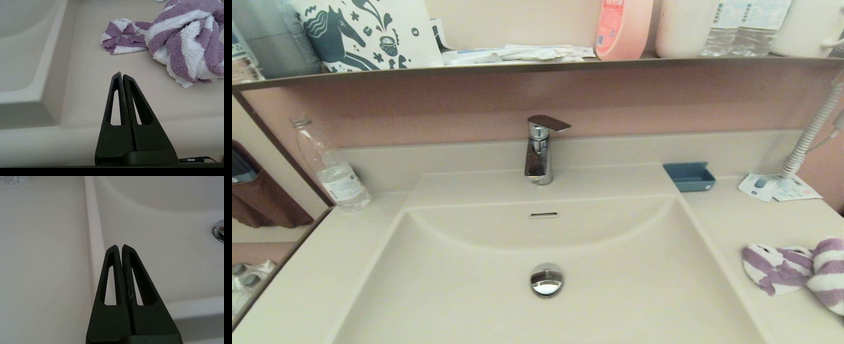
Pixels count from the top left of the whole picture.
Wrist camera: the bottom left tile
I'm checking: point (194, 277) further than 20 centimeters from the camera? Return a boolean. true
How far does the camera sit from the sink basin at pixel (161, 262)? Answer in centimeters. 34.2 centimeters
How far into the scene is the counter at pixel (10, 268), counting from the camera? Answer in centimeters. 25.6 centimeters
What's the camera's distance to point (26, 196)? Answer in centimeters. 38.5 centimeters
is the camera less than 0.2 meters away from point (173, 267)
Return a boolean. false
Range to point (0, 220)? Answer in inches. 13.0 inches
